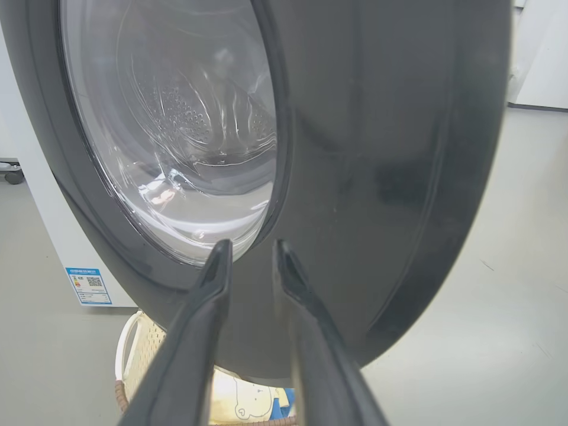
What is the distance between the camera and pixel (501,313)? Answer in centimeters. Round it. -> 72 centimeters.
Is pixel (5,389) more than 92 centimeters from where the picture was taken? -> No.
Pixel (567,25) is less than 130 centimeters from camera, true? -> No.
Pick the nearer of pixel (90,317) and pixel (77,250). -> Pixel (77,250).
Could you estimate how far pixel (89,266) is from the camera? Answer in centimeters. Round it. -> 50 centimeters.
